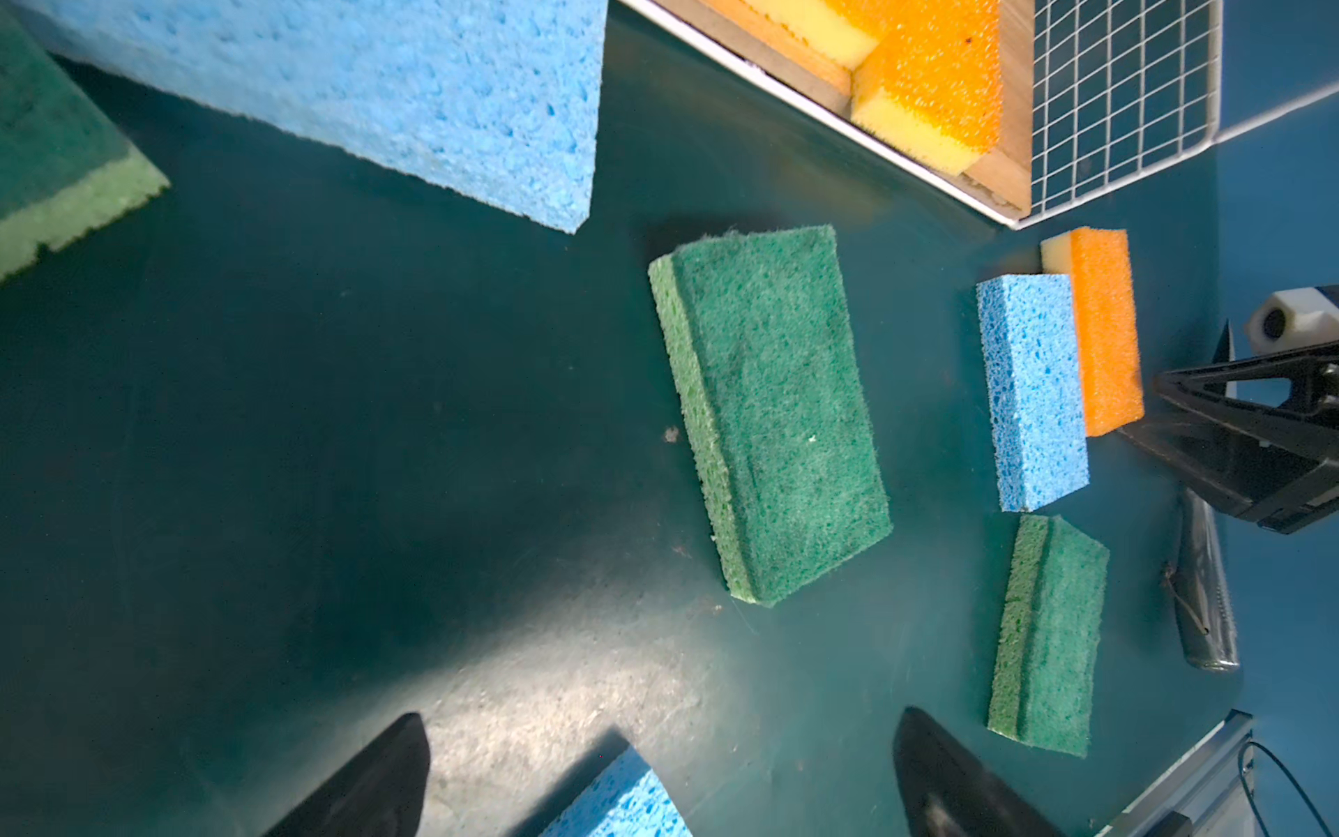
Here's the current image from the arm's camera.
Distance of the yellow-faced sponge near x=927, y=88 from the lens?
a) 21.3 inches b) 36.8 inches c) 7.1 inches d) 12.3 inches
c
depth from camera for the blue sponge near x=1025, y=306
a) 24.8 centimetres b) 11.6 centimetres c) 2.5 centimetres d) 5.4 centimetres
a
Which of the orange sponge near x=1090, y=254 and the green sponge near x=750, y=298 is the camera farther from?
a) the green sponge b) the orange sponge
b
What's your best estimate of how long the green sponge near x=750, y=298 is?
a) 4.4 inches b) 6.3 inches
a
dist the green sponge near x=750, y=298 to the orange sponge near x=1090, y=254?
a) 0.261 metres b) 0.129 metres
a
